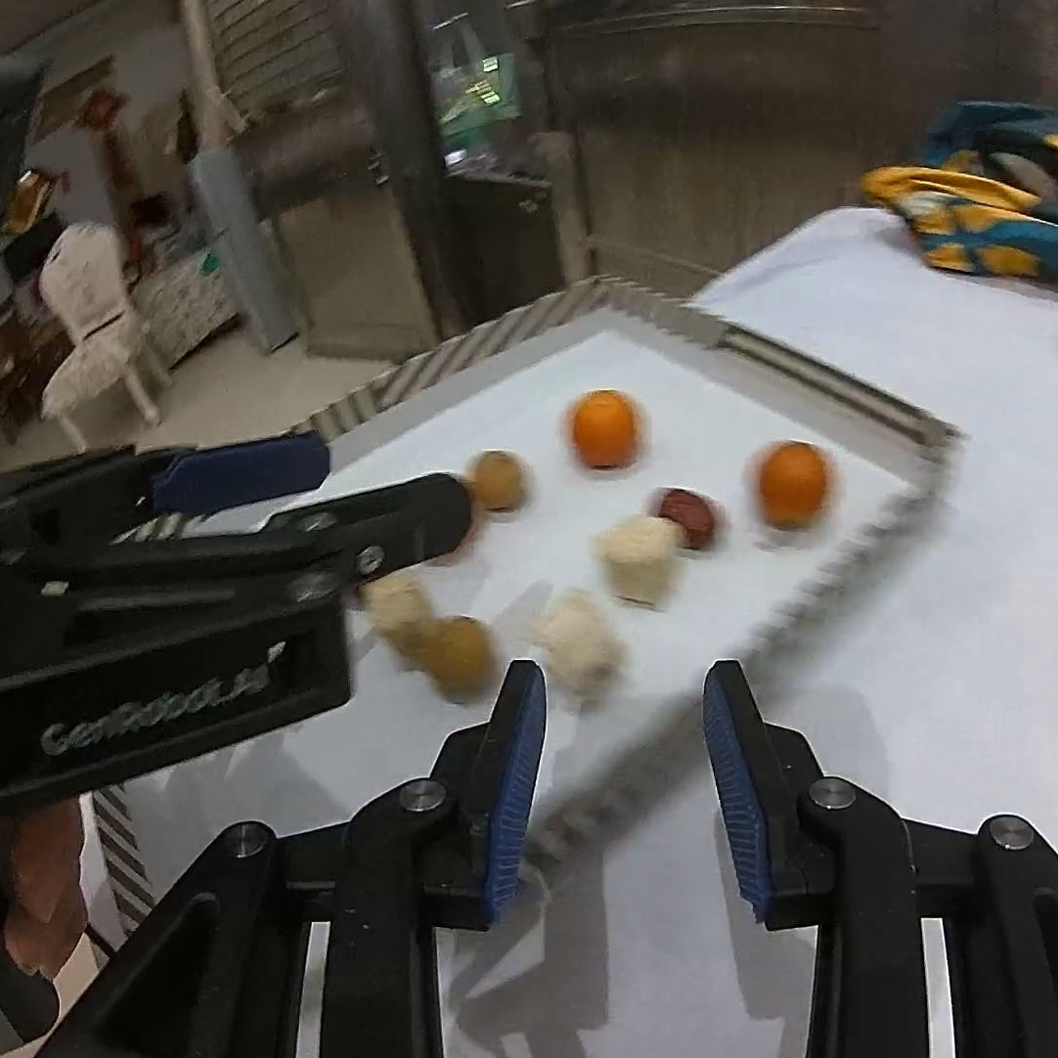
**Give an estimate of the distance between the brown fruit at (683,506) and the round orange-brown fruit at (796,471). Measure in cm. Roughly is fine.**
4

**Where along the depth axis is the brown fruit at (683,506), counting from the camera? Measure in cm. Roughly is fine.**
22

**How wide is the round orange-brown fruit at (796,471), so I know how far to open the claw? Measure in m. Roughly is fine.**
0.03

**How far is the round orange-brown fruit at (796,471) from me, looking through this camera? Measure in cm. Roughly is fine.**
21

